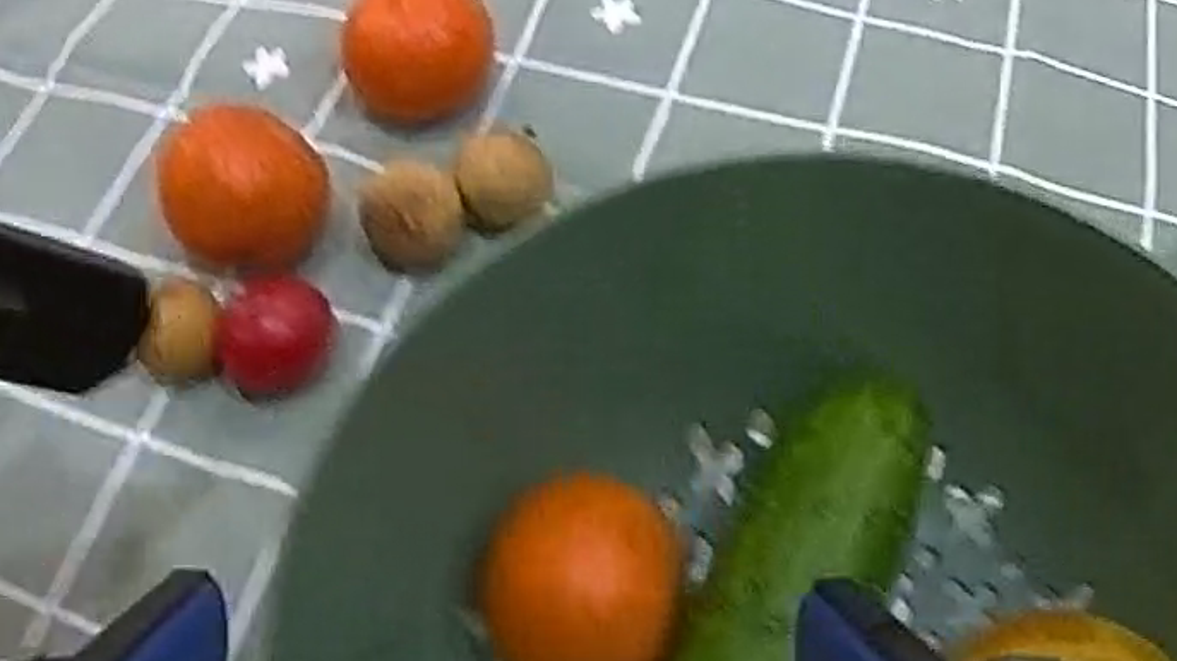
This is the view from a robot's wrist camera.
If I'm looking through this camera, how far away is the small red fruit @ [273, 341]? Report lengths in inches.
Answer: Approx. 11.8 in.
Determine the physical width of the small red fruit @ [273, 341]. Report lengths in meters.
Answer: Approx. 0.028 m.
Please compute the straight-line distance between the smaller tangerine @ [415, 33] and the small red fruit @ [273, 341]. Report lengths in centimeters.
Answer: Approx. 9.4 cm.
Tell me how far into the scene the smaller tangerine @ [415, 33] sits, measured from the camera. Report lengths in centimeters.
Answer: Approx. 33.8 cm.
